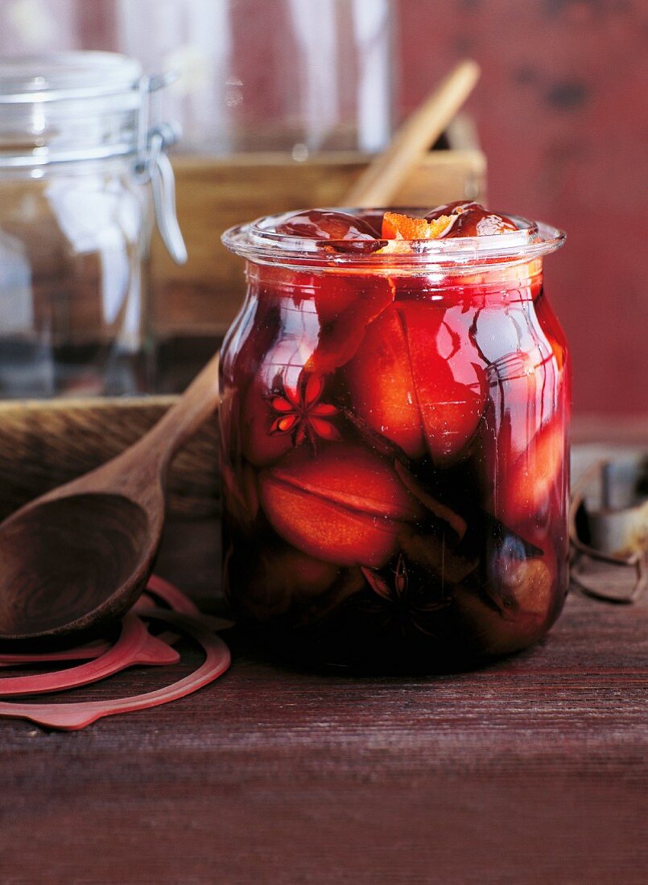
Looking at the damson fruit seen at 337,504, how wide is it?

3.5 centimetres

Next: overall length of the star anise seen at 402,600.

2.8 centimetres

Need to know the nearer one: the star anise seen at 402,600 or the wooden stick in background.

The star anise

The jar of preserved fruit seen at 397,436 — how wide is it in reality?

10.2 centimetres

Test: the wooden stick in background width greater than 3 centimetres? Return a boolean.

False

